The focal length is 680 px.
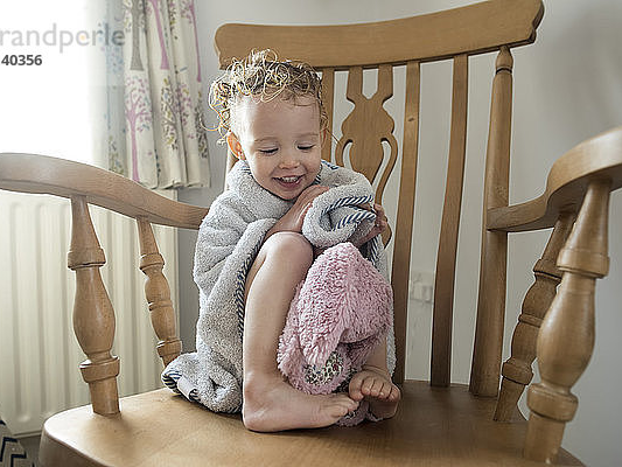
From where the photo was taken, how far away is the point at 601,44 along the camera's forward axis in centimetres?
107

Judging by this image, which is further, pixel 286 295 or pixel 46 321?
pixel 46 321

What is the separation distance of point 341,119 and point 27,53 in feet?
2.64

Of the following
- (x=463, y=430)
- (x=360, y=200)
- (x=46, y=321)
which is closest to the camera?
(x=463, y=430)

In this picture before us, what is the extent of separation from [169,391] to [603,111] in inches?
30.8

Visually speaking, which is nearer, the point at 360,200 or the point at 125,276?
the point at 360,200

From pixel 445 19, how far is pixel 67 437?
2.84 ft

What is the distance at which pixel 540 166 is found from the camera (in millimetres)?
1208

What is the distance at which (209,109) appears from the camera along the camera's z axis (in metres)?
1.79

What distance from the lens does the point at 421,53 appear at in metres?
1.17

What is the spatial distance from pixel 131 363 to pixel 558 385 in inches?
51.3

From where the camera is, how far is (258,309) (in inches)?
31.9

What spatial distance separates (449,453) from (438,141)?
0.90m

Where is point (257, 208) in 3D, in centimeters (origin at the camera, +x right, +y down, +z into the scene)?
(-8, -4, 99)

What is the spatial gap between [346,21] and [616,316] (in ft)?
3.33

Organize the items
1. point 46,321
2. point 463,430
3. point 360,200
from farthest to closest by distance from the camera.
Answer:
point 46,321, point 360,200, point 463,430

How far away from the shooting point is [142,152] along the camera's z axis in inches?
64.0

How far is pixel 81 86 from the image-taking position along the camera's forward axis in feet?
5.60

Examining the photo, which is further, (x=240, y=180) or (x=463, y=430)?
(x=240, y=180)

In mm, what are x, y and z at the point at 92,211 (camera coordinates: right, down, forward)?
(-519, -51, 1613)

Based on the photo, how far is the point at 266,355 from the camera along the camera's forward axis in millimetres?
798

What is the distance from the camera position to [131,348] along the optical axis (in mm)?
1691

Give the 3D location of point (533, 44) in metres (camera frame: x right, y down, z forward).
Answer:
(0.40, -0.34, 1.24)
